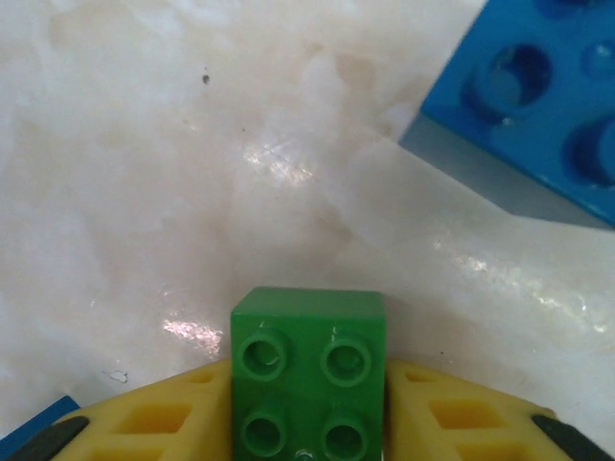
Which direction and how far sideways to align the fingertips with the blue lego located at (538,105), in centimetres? 2.7 right
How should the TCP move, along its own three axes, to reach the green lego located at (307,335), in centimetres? 0.1 left, 2.1 up, 0.9 back
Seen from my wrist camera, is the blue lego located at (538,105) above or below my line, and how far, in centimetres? 6.7 up
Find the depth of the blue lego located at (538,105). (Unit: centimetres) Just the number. 4.6
